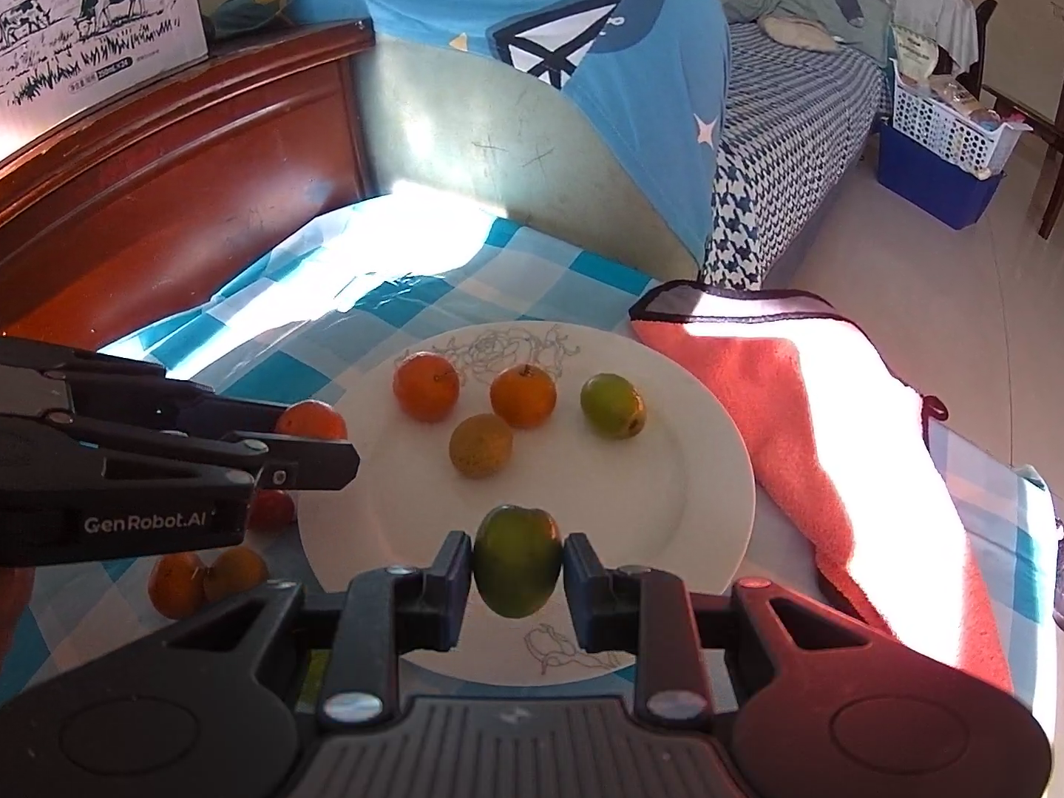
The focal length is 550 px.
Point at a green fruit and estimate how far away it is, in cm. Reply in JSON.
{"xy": [519, 544], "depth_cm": 13.8}
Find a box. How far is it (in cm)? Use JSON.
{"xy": [913, 170], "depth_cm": 116.9}
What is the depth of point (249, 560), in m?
0.203
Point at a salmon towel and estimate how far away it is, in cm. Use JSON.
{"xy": [831, 427], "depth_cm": 23.8}
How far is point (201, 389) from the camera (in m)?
0.186
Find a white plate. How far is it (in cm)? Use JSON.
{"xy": [667, 498], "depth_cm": 23.2}
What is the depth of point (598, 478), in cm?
24.5
